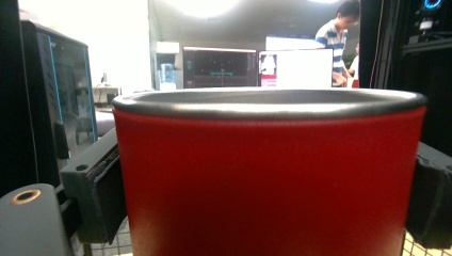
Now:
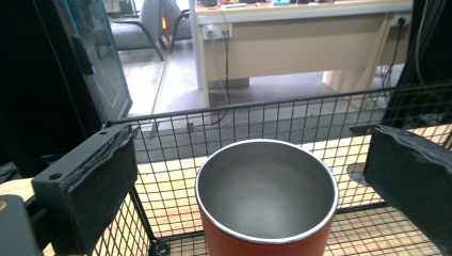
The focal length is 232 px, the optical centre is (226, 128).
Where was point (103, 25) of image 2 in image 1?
[89, 113]
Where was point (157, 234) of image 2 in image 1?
out of view
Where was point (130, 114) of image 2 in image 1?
hidden
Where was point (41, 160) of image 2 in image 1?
out of view
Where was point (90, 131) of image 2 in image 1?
hidden
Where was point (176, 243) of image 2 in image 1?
out of view
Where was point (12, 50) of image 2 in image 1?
out of view
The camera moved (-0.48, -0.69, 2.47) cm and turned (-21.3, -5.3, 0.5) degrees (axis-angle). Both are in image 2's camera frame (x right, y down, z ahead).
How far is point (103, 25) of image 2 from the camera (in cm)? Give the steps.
Same point in image 1: (89, 113)
Lens distortion: small
Without the rotation = (89, 113) rotated by (21.3, 5.3, -0.5) degrees = (105, 24)
Disparity in x = 105 - 103 = 2 px, too small to triangulate
Estimated depth: about 141.9 cm
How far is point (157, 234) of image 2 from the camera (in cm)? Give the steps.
Same point in image 1: out of view, so can't triangulate
Estimated depth: about 26.9 cm
